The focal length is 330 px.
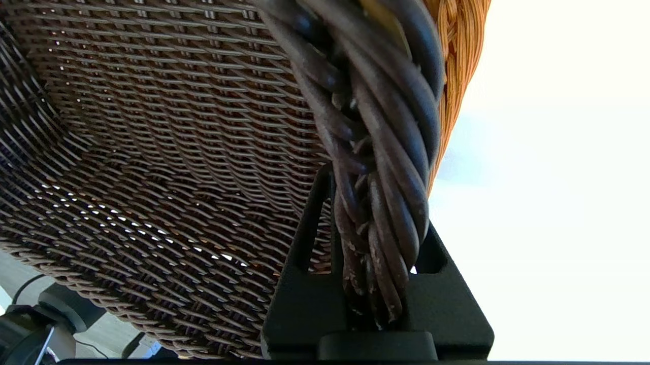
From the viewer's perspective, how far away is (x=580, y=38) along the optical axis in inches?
8.89

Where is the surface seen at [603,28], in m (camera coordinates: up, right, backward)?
(0.105, 0.187, -0.220)

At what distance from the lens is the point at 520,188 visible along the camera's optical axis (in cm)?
28.8

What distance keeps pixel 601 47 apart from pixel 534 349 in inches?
12.56

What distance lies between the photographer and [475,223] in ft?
1.044

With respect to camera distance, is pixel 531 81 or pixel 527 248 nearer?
pixel 531 81

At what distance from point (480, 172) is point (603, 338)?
0.223m

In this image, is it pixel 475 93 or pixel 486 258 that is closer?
pixel 475 93

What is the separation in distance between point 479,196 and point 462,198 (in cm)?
1.4

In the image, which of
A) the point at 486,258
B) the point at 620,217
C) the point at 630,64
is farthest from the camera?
the point at 486,258

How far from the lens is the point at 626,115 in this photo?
238mm

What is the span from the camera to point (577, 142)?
0.842 ft

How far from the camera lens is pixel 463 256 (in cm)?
34.1

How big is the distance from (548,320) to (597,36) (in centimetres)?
27.7

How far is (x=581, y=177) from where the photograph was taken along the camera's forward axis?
26.8 cm

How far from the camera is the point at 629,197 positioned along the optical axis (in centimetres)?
26.3

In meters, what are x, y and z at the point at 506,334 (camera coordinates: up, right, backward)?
(-0.172, 0.206, -0.370)

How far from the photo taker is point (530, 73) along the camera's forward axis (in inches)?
9.65

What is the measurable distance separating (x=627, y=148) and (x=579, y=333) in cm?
20.7

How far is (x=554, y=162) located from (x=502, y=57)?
0.098 meters

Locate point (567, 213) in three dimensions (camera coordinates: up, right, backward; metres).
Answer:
(-0.026, 0.212, -0.285)

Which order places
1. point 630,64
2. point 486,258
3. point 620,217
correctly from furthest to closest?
point 486,258 > point 620,217 > point 630,64

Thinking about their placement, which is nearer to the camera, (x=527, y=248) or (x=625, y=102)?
(x=625, y=102)
